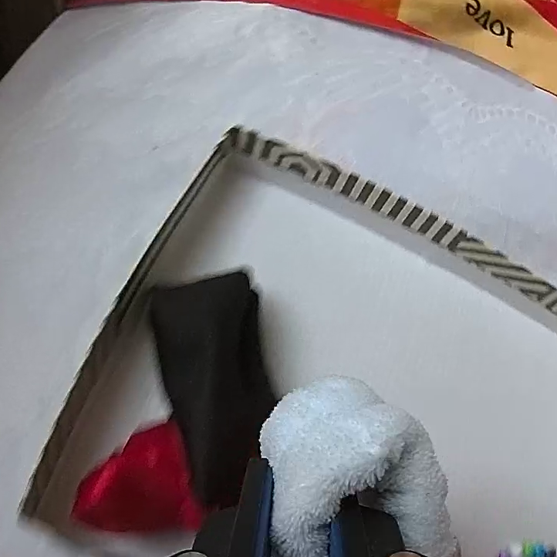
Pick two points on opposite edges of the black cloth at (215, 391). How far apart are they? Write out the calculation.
Physical size ≈ 4.4 cm
Endpoints: (170, 401), (269, 381)
Apparent size = sqrt((269 - 170)^2 + (401 - 381)^2) = 101 px
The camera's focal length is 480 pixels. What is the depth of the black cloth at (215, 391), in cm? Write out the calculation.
Distance = focal length * physical size / apparent size = 480 * 4.4 / 101 = 20.9 cm
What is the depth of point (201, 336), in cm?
19.3
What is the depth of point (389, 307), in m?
0.268
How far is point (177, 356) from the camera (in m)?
0.200
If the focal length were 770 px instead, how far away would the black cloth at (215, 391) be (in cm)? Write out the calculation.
Distance = focal length * physical size / apparent size = 770 * 4.4 / 101 = 33.5 cm
